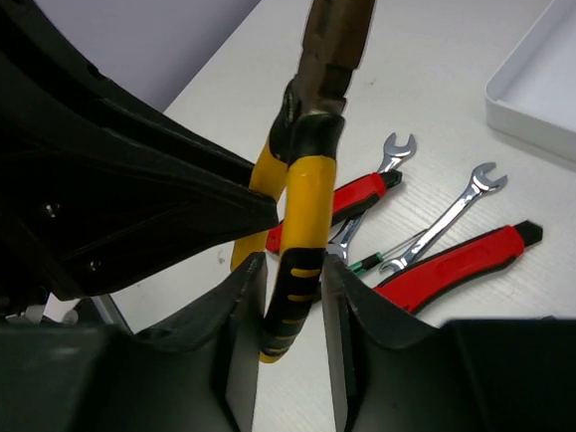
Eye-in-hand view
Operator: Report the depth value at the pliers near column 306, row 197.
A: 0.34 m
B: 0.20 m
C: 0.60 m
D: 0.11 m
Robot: D
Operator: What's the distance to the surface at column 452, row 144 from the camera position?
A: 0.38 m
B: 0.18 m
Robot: A
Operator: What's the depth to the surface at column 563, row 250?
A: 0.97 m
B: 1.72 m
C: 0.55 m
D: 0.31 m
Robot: D
